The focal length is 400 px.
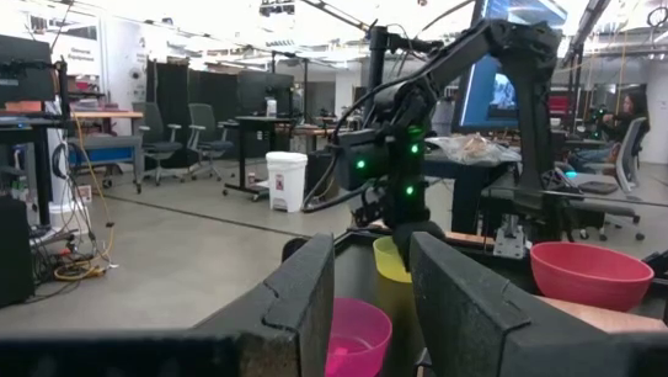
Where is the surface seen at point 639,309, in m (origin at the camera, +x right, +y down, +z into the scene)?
(0.433, 0.172, 0.560)

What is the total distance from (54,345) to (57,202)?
3180 mm

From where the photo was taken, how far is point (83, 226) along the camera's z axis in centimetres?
287.0

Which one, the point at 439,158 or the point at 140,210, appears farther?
the point at 140,210

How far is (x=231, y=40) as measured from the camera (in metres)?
5.787

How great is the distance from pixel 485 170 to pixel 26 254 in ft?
8.019

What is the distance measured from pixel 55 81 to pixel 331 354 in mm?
2733

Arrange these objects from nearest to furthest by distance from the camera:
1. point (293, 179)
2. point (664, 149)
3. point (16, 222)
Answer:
point (16, 222), point (293, 179), point (664, 149)

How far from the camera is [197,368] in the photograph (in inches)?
1.44

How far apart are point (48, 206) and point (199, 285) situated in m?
1.148

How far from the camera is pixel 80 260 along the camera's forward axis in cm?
268.9

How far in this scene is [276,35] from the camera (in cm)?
569.3

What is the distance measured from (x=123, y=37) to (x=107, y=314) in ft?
14.370

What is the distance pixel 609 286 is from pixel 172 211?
4.138 metres

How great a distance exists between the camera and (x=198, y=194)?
487.6cm

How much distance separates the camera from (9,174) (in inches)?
94.53

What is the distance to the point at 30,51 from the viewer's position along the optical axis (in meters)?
2.146

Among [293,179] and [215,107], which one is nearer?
[293,179]

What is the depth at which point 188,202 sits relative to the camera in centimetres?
445.4

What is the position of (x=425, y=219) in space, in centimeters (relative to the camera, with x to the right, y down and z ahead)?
(12.8, 4.4, 56.1)

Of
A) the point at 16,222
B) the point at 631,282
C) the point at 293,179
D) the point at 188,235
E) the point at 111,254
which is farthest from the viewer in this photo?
the point at 293,179

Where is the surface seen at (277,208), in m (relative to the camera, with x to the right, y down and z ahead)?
(-0.606, 0.215, 4.292)

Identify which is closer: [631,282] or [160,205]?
[631,282]
